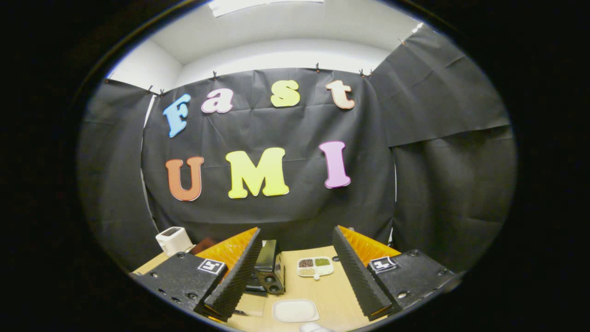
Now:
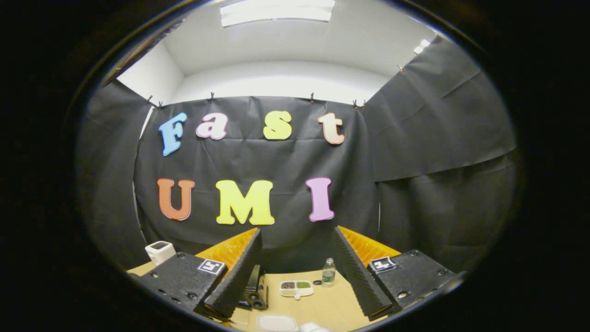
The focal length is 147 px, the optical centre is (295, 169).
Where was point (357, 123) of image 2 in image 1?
[366, 90]
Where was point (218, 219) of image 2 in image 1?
[230, 194]
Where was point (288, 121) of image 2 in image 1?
[296, 89]
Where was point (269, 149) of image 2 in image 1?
[278, 116]
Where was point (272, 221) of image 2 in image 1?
[286, 190]
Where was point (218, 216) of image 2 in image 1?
[230, 190]
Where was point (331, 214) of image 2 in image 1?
[347, 180]
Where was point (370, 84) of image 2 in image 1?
[374, 56]
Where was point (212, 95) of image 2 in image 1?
[214, 74]
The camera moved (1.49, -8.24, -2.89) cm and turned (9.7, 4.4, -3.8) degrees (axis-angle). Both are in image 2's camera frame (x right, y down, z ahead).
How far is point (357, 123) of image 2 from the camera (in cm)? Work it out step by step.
Match in image 1: (366, 90)
Lens distortion: too large to triangulate
Depth ≈ 108.9 cm
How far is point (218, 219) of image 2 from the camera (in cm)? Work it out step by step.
Match in image 1: (230, 194)
Lens distortion: too large to triangulate
Depth ≈ 72.9 cm
